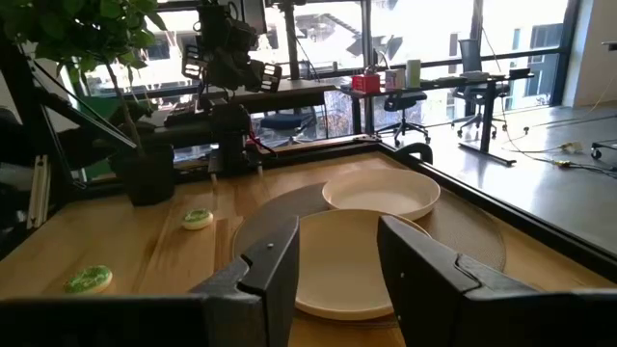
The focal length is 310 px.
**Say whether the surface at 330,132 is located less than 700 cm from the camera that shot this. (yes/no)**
yes

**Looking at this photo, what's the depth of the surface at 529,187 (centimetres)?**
238.2 cm

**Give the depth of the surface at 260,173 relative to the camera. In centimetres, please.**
72.6 cm

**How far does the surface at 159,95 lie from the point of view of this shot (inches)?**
128.2 in

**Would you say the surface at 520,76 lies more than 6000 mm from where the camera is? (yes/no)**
no

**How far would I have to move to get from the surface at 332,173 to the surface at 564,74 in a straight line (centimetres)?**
531.7 cm

